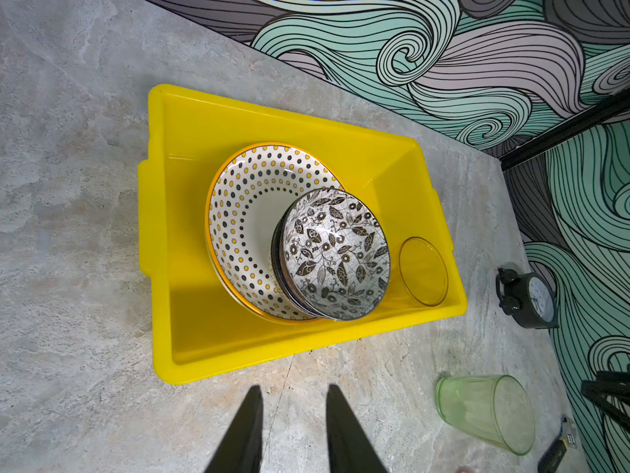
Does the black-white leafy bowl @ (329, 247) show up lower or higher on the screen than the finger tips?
The black-white leafy bowl @ (329, 247) is higher in the photo.
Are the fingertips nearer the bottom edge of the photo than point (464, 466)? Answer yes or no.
No.
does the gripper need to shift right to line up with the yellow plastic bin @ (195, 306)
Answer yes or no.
no
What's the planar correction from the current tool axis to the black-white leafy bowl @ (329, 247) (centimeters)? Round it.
It's 4 centimeters right and 5 centimeters down.
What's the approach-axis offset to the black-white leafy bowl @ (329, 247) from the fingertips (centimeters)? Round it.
Still 20 centimeters.
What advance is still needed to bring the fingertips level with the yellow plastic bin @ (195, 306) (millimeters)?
Approximately 169 millimeters.
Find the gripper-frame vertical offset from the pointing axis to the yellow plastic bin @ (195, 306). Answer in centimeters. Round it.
You'd move 10 centimeters down.
